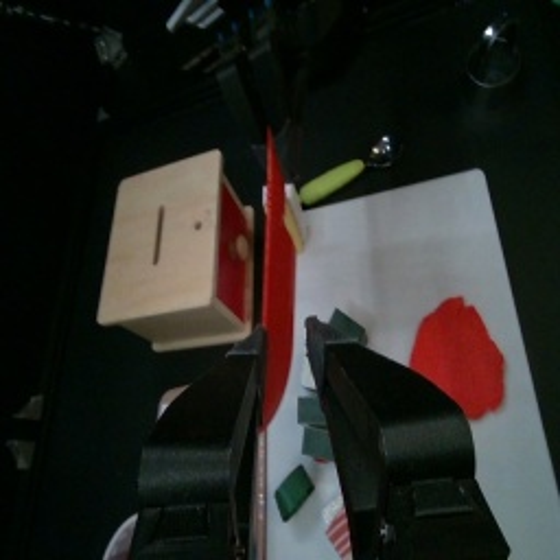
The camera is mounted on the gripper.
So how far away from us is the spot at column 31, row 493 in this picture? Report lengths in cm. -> 47.3cm
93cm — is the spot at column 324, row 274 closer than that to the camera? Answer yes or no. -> yes
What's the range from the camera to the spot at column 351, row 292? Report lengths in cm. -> 41.1cm
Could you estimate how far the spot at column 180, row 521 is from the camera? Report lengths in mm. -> 69mm
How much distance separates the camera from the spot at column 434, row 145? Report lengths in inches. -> 17.0in
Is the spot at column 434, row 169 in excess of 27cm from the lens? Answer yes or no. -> yes
